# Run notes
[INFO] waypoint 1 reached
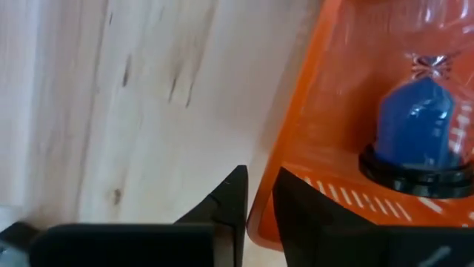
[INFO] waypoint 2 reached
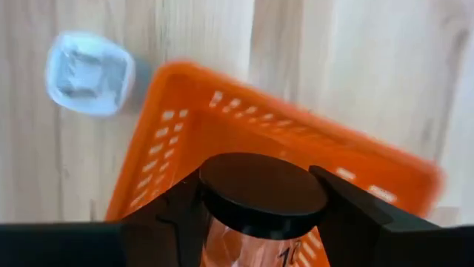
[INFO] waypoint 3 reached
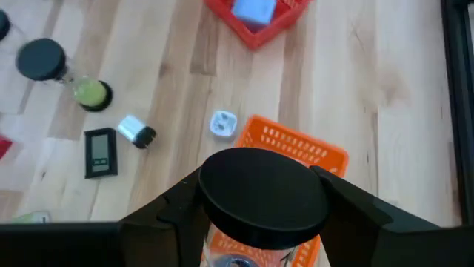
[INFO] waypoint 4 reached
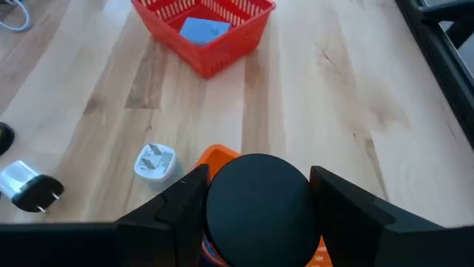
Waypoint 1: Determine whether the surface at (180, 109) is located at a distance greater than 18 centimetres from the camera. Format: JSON {"result": false}
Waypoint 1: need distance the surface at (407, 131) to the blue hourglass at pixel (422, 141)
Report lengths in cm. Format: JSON {"result_cm": 0.7}
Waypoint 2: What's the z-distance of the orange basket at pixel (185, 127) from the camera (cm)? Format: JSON {"result_cm": 13.2}
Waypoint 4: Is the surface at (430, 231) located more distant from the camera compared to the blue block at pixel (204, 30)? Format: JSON {"result": false}
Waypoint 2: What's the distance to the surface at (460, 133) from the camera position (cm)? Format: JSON {"result_cm": 15.7}
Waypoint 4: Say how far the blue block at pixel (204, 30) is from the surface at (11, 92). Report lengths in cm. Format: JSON {"result_cm": 23.4}
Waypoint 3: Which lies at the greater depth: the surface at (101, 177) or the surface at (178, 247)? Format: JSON {"result": "surface at (101, 177)"}
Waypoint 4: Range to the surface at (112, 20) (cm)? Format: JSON {"result_cm": 34.8}
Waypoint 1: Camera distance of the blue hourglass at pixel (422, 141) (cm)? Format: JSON {"result_cm": 10.3}
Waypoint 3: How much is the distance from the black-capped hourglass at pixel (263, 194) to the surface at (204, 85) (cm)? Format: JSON {"result_cm": 27.9}
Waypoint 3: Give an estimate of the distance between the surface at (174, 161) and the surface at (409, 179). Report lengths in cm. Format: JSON {"result_cm": 29.6}
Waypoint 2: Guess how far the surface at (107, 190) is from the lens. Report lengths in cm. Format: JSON {"result_cm": 13.7}
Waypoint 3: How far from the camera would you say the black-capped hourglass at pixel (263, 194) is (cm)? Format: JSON {"result_cm": 8.0}
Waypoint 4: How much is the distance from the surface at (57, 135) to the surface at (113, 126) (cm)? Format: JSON {"result_cm": 5.7}
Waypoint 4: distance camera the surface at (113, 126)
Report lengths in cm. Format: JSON {"result_cm": 25.3}
